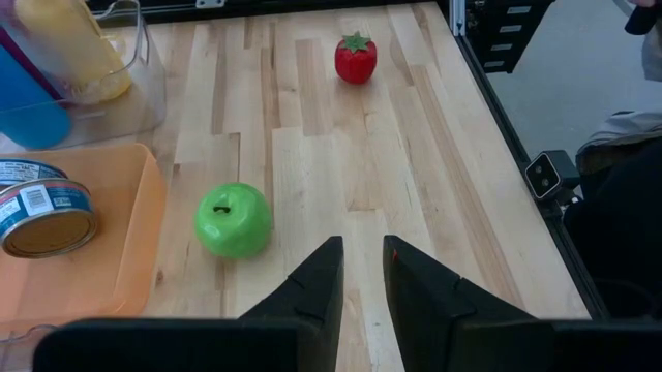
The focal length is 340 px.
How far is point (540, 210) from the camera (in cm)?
39.9
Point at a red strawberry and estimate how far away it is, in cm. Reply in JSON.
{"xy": [355, 50], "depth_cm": 47.2}
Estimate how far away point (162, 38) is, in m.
0.584
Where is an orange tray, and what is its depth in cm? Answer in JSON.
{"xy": [90, 282], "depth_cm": 36.3}
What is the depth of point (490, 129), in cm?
46.9
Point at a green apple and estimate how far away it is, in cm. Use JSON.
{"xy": [233, 215], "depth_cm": 32.8}
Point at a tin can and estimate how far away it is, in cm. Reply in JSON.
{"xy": [47, 212], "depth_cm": 32.2}
